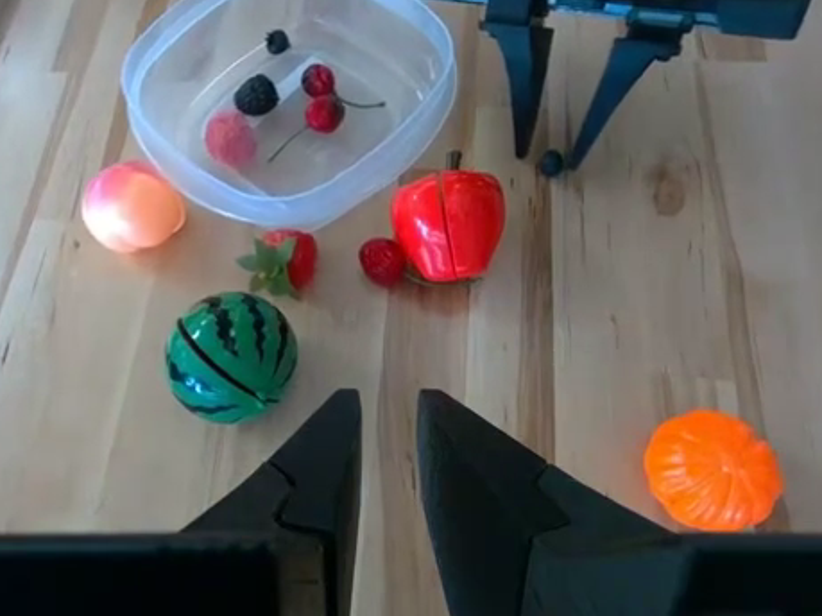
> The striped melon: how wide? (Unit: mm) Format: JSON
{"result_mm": 60}
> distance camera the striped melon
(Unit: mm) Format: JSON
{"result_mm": 250}
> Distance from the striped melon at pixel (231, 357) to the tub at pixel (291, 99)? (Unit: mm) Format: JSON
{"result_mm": 199}
